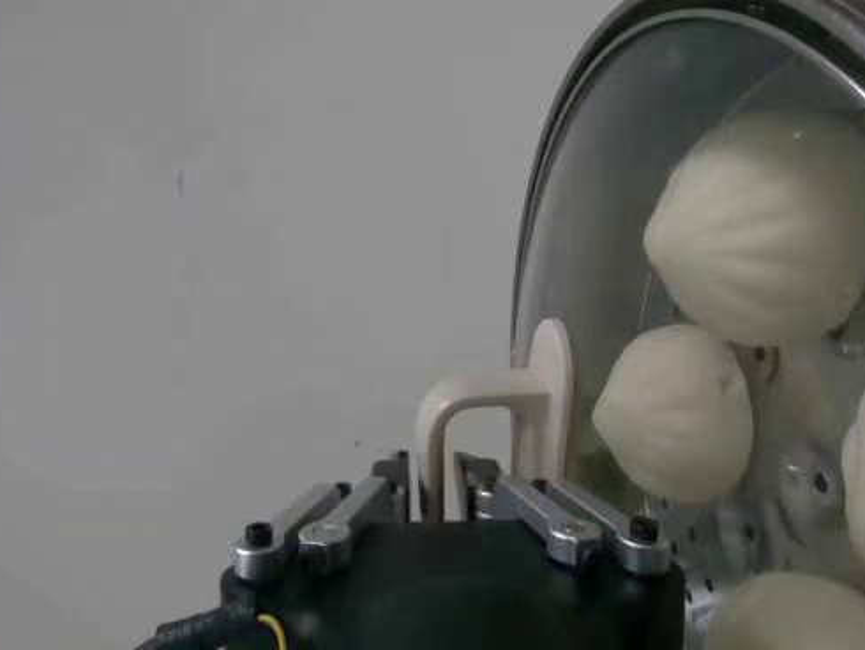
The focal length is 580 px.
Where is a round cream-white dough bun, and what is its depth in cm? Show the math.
Location: (673, 421)
Edge pixels: (633, 342), (728, 490)
Span in pixels = √((728 − 633)² + (490 − 342)²) = 176 px
Real span ≈ 7.0 cm
Depth = focal length × real span / span in pixels = 580 × 7.0 / 176 = 23.1 cm
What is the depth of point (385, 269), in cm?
49.3
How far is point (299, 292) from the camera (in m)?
0.49
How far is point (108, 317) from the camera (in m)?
0.48
